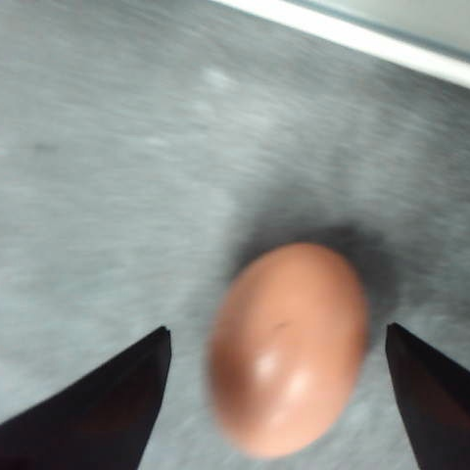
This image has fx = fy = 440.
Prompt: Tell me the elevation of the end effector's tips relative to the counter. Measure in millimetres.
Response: 22

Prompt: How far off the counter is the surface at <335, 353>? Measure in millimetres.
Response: 31

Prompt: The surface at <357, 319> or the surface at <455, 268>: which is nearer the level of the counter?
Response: surface at <455, 268>

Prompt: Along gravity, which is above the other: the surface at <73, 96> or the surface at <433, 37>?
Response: surface at <433, 37>

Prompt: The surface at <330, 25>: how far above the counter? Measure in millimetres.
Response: 29

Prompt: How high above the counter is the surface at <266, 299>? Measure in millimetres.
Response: 33

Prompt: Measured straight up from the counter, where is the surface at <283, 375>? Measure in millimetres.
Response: 35

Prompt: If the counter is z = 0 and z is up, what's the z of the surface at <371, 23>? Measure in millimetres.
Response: 32

